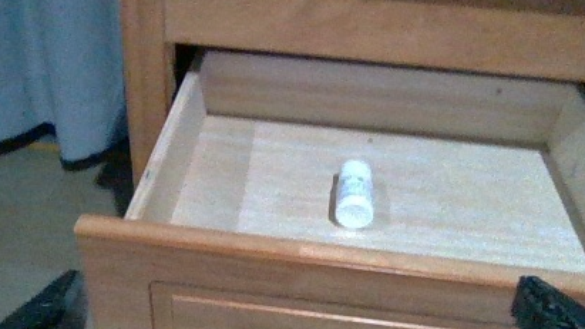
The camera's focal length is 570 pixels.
Input: What forward distance along the gripper's pointing direction separates the fingertips from the drawer located at (229, 289)?
Output: 15.1 cm
Input: Looking at the image, is the drawer located at (229, 289) situated on the gripper's left or right?
Output: left
